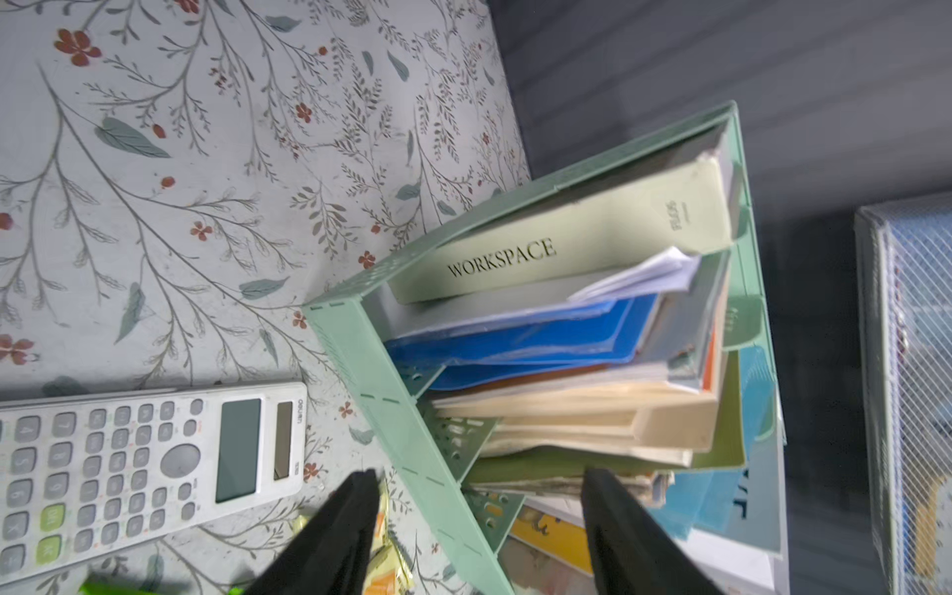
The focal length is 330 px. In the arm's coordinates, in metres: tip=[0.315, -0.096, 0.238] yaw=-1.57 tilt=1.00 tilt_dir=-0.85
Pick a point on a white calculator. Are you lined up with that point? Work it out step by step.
White calculator: pixel (120, 467)
Going straight down, the gripper lands at: (244, 402)
Error right in the picture ~ -0.057 m
Error up in the picture ~ -0.026 m
Picture right, in the arm's axes = (cos(yaw), sin(yaw)) = (cos(-1.57), sin(-1.57)) = (0.001, -1.000)
Picture up, in the arm's axes = (-sin(yaw), cos(yaw)) = (1.000, 0.001)
Move = error right * picture right + error up * picture up = -0.057 * (0.001, -1.000) + (-0.026) * (1.000, 0.001) = (-0.026, 0.057) m
New position = tip + move = (0.315, -0.096) + (-0.026, 0.057) = (0.289, -0.039) m
Length of the move = sqrt((-0.026)**2 + 0.057**2) = 0.063 m
Lined up (within 0.02 m)? 0.063 >= 0.02, so no
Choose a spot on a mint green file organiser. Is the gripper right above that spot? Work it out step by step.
Mint green file organiser: pixel (431, 447)
Going straight down, the gripper lands at: (244, 402)
Error right in the picture ~ 0.102 m
Error up in the picture ~ -0.036 m
Picture right, in the arm's axes = (cos(yaw), sin(yaw)) = (cos(-1.57), sin(-1.57)) = (0.001, -1.000)
Picture up, in the arm's axes = (-sin(yaw), cos(yaw)) = (1.000, 0.001)
Move = error right * picture right + error up * picture up = 0.102 * (0.001, -1.000) + (-0.036) * (1.000, 0.001) = (-0.036, -0.102) m
New position = tip + move = (0.315, -0.096) + (-0.036, -0.102) = (0.279, -0.198) m
Length of the move = sqrt((-0.036)**2 + (-0.102)**2) = 0.108 m
Lined up (within 0.02 m)? 0.108 >= 0.02, so no
